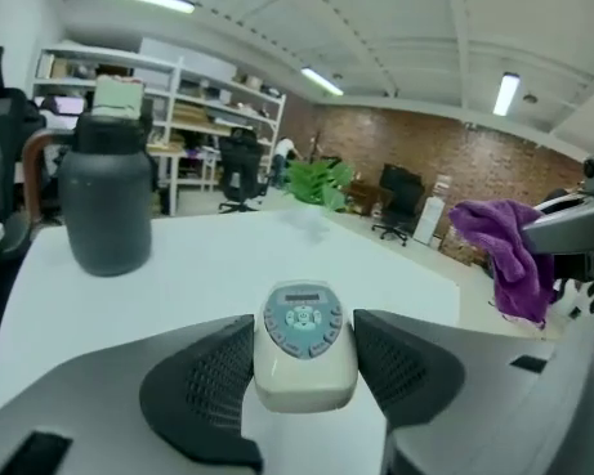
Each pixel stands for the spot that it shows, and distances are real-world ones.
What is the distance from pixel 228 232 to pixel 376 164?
4.247 m

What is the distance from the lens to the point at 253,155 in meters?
1.786

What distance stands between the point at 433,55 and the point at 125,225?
3.634 m

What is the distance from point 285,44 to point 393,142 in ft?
9.534

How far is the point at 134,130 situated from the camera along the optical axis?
0.197 metres

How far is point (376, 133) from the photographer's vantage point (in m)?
3.746

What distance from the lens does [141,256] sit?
0.871 ft

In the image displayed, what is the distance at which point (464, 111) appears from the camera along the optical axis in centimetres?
252.5

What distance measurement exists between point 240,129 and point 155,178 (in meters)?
0.882

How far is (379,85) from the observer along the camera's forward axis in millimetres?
3200

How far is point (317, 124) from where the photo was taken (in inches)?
181.80

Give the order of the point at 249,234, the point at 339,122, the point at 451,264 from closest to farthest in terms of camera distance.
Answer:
the point at 249,234 < the point at 451,264 < the point at 339,122

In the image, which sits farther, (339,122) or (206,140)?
(339,122)

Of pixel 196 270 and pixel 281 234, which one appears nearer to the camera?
pixel 196 270

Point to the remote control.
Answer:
(306, 344)

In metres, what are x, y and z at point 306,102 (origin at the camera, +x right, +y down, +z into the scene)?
(0.212, -3.581, 4.434)

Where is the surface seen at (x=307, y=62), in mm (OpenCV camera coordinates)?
(173, -3520, 3017)

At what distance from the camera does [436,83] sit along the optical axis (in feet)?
7.626
